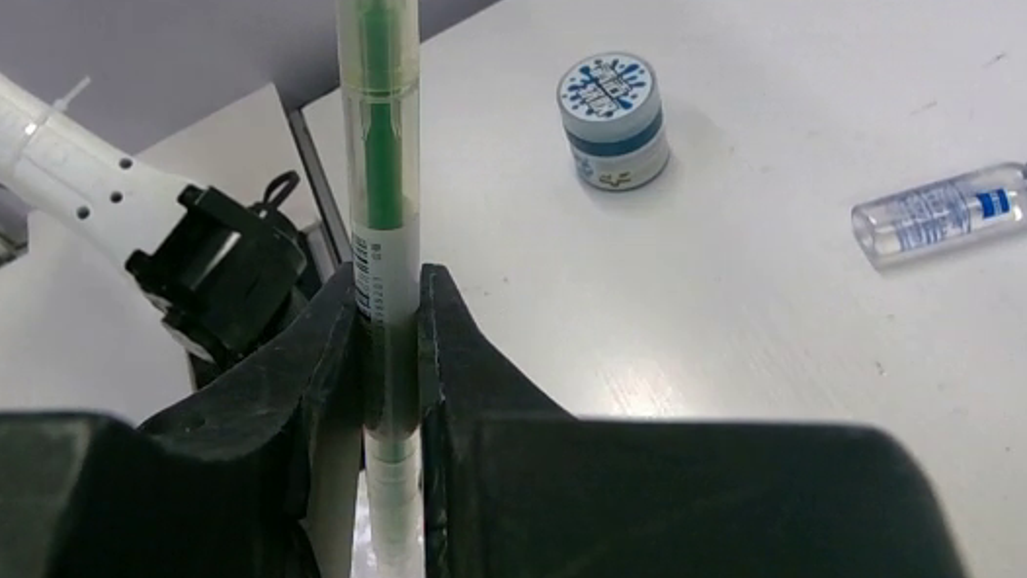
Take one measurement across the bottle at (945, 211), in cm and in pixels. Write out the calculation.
Real size ≈ 3.5 cm
Endpoints: (937, 182), (954, 244)
Size in pixels = √((954 - 937)² + (244 - 182)²) = 64 px
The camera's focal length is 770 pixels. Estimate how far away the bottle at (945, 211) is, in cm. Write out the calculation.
Distance from the camera = focal length · real size / size in pixels = 770 · 3.5 / 64 = 42.1 cm
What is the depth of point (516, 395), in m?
0.08
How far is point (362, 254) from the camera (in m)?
0.11
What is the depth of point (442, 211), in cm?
56.4
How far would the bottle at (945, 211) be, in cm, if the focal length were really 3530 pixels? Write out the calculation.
Distance from the camera = focal length · real size / size in pixels = 3530 · 3.5 / 64 = 193.0 cm
